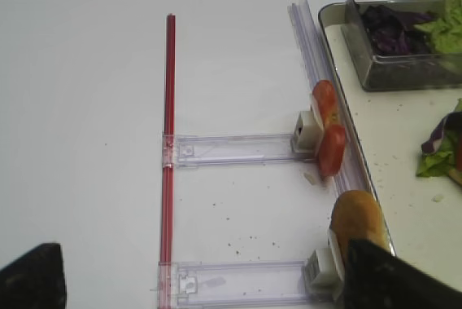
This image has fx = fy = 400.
Query: Could you estimate how far the tomato slice seen at column 330, row 152 is from the fingertips of the gripper?
Result: Estimated at 0.254 m.
Query: How far must I push the gripper forward so the fingertips line up with the red strip seen at column 166, row 236?
Result: 0.211 m forward.
Query: For alignment with the red strip seen at column 166, row 236, is a left correction of the hand required?
Result: Yes.
